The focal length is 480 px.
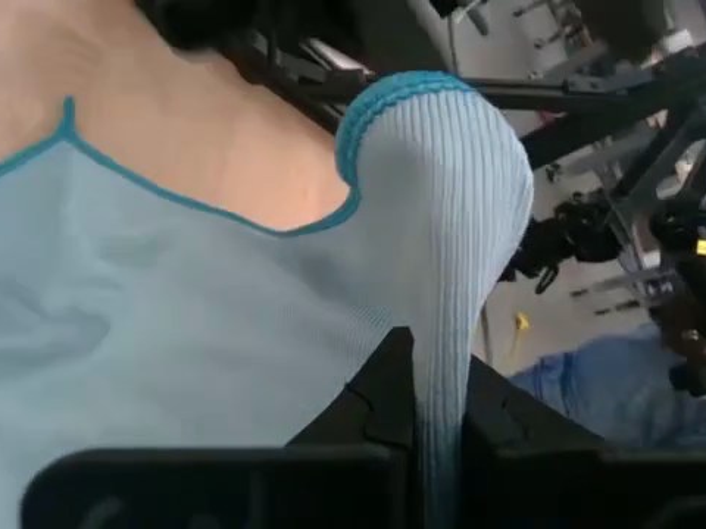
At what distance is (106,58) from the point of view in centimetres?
32.2

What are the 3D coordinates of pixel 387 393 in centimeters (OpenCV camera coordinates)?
(0.5, 2.0, 7.2)

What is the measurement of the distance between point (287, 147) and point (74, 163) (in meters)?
0.185

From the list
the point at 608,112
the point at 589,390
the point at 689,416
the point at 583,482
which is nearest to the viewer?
the point at 583,482

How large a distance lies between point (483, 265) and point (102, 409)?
0.797ft

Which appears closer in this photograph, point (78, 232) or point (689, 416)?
point (78, 232)

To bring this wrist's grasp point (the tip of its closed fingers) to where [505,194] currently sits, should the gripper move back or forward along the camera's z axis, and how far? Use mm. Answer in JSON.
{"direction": "back", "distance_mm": 31}

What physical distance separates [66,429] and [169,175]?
6.67 inches

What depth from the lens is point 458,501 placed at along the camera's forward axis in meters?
0.071

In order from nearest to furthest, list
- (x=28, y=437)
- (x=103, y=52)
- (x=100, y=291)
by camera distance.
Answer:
(x=28, y=437) < (x=100, y=291) < (x=103, y=52)

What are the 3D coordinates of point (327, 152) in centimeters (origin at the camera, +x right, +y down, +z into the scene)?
(-2.5, -11.0, 47.1)

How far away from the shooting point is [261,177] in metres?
0.393

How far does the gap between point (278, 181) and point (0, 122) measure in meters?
0.192

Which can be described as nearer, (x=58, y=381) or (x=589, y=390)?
(x=58, y=381)

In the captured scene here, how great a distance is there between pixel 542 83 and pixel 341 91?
0.187 meters

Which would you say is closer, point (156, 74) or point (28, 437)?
point (28, 437)

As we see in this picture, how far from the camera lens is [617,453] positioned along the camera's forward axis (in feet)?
0.115

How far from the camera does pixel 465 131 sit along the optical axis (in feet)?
0.253

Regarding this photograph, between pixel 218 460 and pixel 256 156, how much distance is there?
15.03 inches

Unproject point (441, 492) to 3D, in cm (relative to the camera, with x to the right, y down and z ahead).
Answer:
(1.3, 3.4, 6.9)

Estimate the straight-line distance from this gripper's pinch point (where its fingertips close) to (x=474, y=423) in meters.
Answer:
0.044

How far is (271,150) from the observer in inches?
16.22

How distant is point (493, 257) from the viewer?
78 mm

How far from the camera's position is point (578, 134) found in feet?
1.538

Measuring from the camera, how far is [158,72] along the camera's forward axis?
35.0 centimetres

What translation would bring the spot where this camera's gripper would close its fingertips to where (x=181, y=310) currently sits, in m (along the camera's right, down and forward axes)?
(-0.117, 0.008, 0.180)

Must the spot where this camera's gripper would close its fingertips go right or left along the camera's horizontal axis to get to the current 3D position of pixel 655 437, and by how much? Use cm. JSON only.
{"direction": "right", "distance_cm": 42.6}
